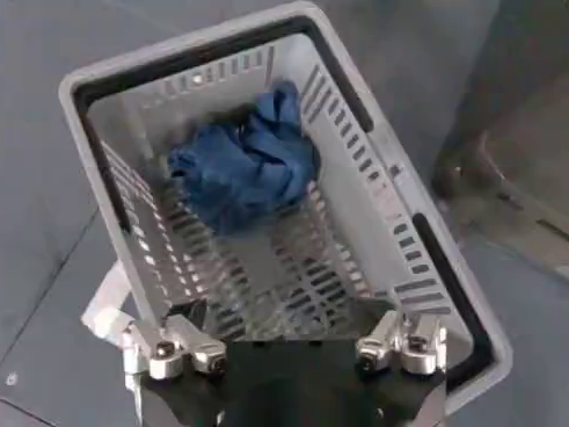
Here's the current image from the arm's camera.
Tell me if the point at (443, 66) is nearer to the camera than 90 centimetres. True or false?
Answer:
True
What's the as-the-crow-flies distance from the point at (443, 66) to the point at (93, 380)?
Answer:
56.7 centimetres
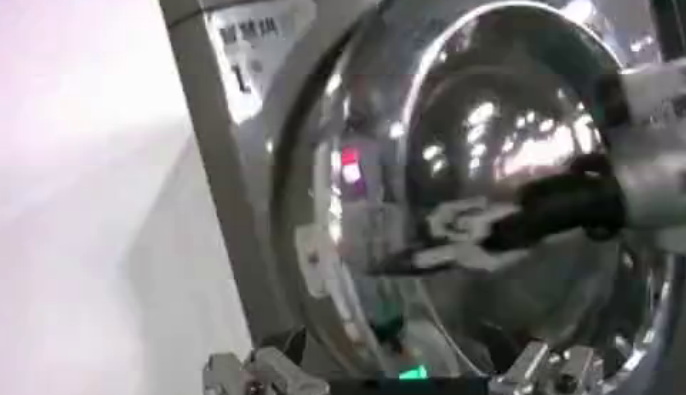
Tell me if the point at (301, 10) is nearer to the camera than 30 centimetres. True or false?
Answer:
False
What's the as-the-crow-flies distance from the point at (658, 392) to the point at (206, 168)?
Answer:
72.5 centimetres
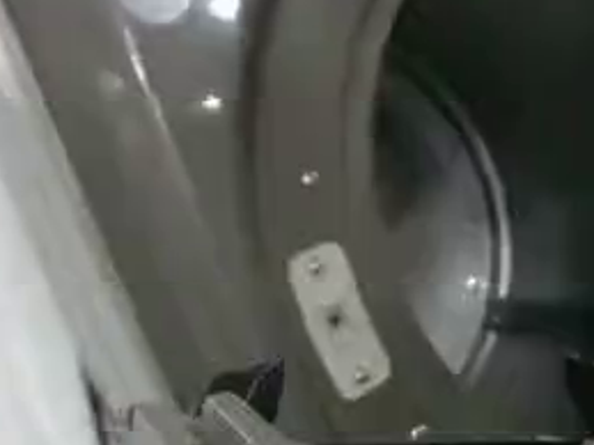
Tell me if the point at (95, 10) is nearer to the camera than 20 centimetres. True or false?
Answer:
False
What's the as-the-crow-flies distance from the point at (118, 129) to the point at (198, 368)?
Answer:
14.0 centimetres
